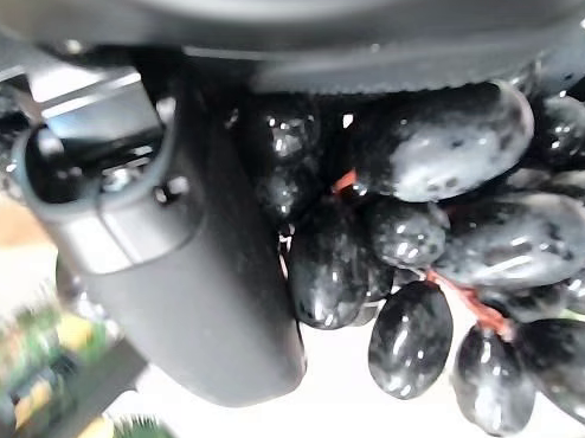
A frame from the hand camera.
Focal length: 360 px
Any idea how far point column 373, row 253 is from point column 278, row 187, in inches? 1.1 inches
What's the camera's distance to point column 199, row 275, in inches? 2.5 inches
What distance separates point column 264, row 238 from point column 199, row 275, in inches? 0.7 inches
Tell me how far into the scene point column 278, row 187 sits, measured from the camera. I need it in inches. 3.2 inches
